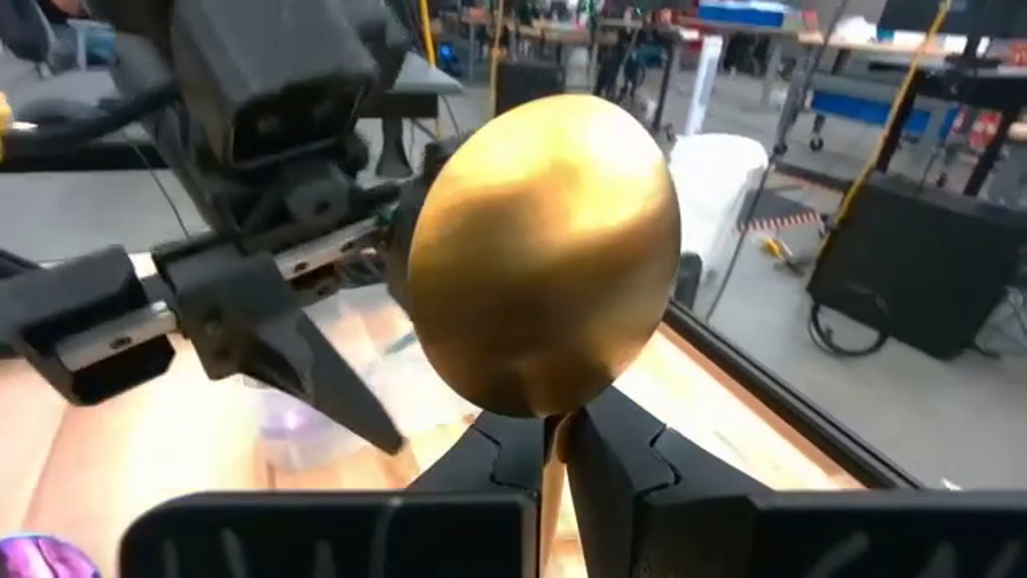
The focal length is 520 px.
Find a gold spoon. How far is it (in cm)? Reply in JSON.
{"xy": [546, 256], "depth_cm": 6.8}
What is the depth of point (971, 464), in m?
1.538
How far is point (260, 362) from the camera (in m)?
0.189
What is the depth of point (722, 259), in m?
2.612
